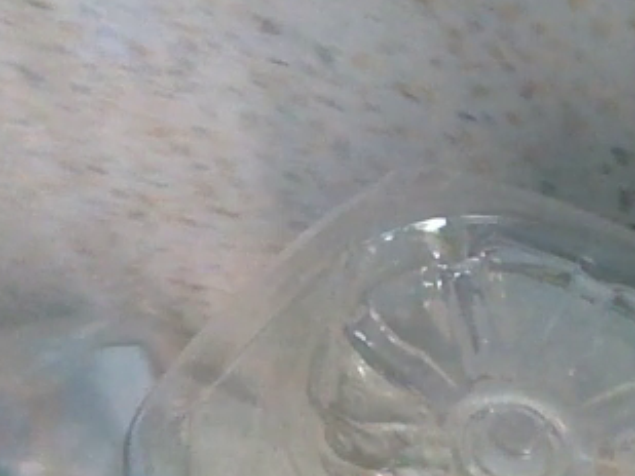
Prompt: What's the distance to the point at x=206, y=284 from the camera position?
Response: 0.202m

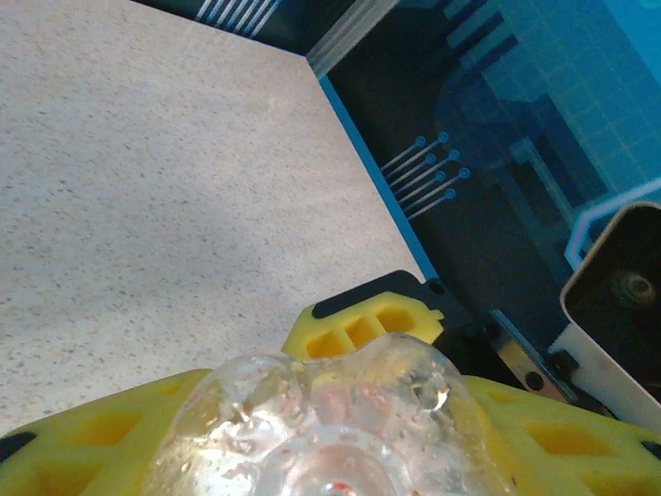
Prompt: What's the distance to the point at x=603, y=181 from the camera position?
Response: 0.580m

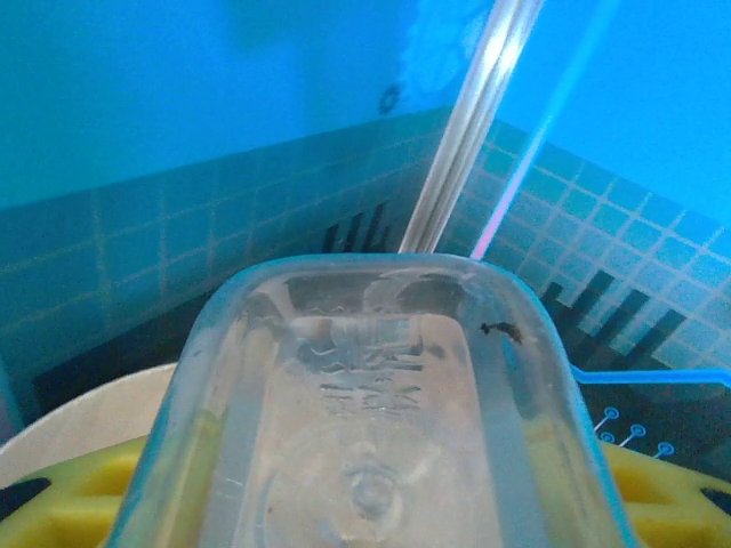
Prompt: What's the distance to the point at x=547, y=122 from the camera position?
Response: 0.505m

